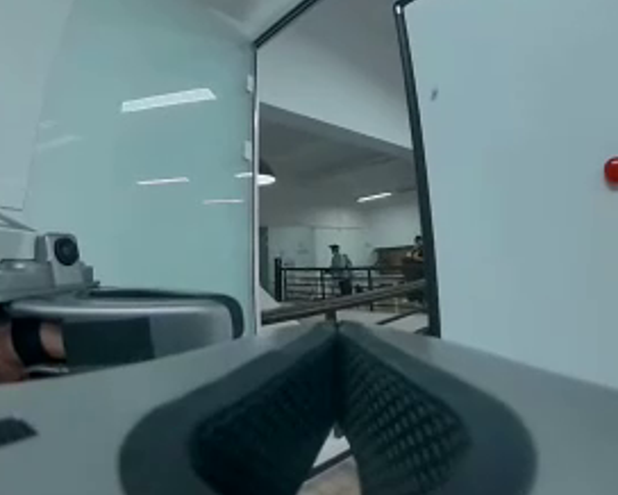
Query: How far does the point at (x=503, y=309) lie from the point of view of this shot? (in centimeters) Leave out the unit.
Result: 42.4
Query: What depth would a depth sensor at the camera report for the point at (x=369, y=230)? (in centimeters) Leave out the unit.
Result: 332.7
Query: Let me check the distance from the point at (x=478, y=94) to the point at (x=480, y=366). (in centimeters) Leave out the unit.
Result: 46.5
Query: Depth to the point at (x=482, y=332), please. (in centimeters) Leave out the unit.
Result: 44.8
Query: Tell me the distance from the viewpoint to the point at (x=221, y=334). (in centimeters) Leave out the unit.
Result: 16.1
